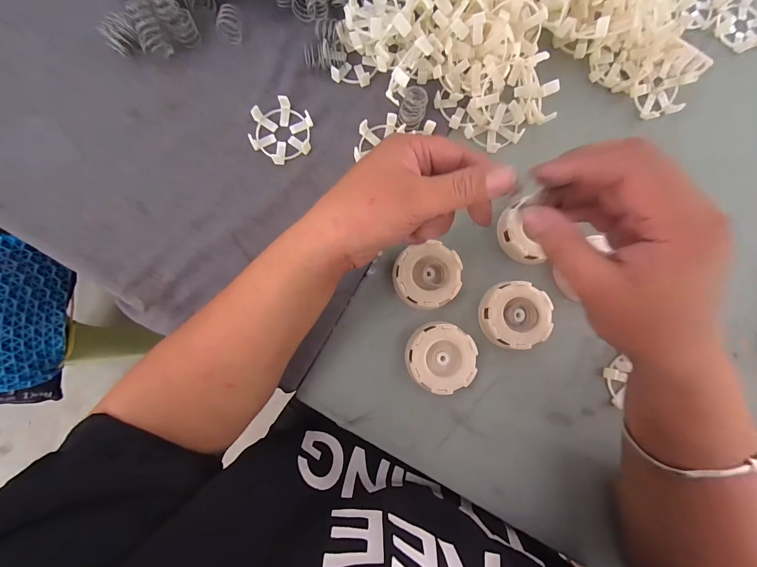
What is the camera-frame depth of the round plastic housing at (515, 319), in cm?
29.9
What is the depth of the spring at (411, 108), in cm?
30.3
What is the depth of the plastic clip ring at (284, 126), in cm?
30.5
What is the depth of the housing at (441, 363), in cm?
29.5
